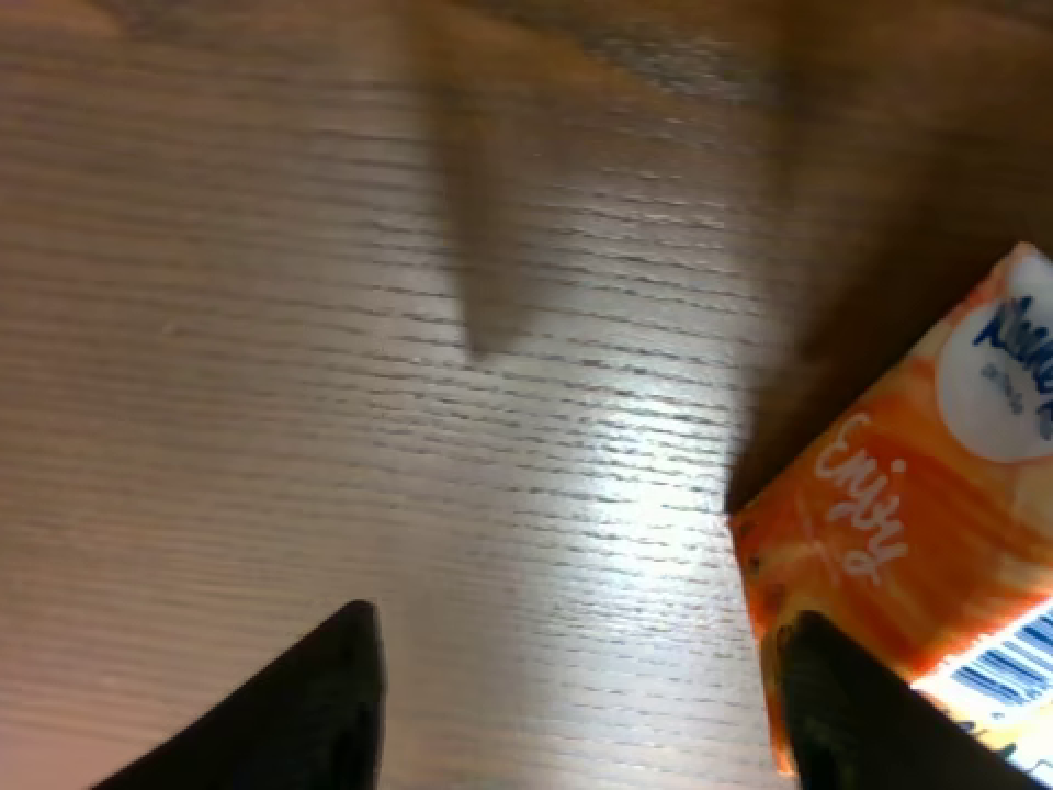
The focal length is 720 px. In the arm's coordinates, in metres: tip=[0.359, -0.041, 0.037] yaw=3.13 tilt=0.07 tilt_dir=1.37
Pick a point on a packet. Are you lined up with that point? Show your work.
Packet: pixel (1018, 523)
Going straight down, the gripper lands at: (589, 445)
Error right in the picture ≈ 0.053 m
Error up in the picture ≈ 0.021 m (as if seen from straight overhead; perspective puts the point's pixel below the landing spot)
Picture right, in the arm's axes = (cos(yaw), sin(yaw)) = (cos(3.13), sin(3.13)) = (-1.000, 0.012)
Picture up, in the arm's axes = (-sin(yaw), cos(yaw)) = (-0.012, -1.000)
Move = error right × picture right + error up × picture up = 0.053 × (-1.000, 0.012) + 0.021 × (-0.012, -1.000) = (-0.053, -0.020) m
New position = tip + move = (0.359, -0.041) + (-0.053, -0.020) = (0.306, -0.061) m
Distance to move = √((-0.053)² + (-0.020)²) = 0.057 m
Lined up (within 0.02 m)? 0.057 ≥ 0.02, so no
